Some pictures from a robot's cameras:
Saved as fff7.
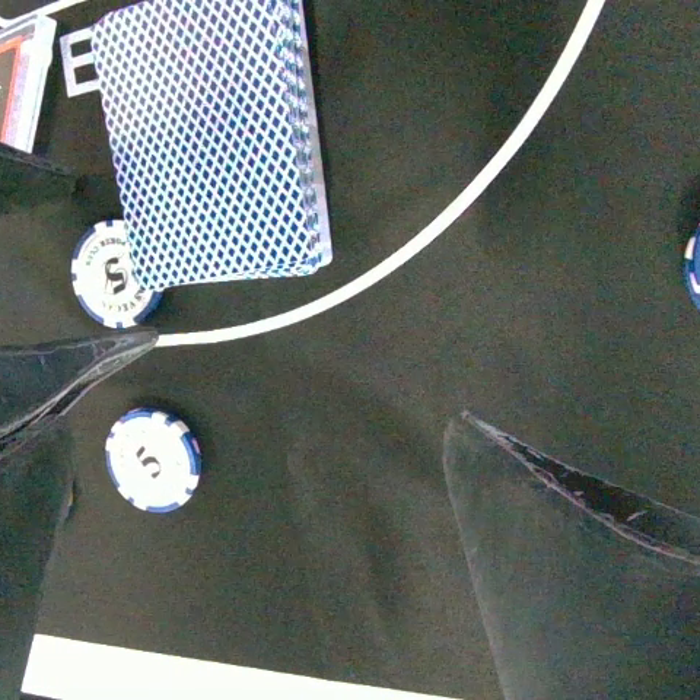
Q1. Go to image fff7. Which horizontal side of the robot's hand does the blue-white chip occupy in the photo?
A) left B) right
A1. A

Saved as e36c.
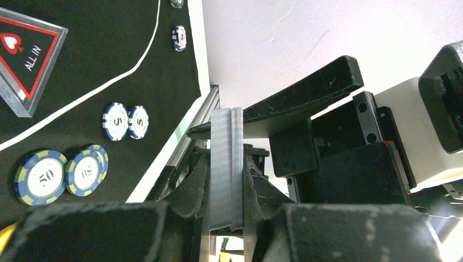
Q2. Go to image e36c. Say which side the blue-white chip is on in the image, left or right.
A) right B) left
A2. B

